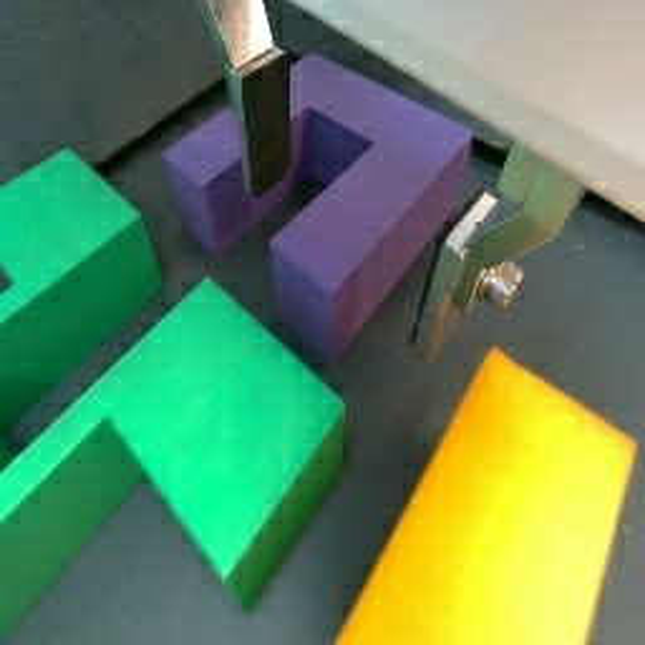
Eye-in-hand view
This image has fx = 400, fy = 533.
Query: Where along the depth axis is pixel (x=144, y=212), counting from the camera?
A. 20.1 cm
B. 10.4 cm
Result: A.
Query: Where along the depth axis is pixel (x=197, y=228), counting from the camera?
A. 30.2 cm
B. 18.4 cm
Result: B.
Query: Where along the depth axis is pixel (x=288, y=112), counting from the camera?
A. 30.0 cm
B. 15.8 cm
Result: B.
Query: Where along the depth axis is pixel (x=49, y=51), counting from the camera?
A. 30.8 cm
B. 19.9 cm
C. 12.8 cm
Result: B.
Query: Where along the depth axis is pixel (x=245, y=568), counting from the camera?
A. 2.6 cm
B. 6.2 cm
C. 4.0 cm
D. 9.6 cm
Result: D.
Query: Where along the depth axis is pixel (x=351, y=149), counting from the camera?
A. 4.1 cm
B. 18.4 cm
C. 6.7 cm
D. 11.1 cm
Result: B.
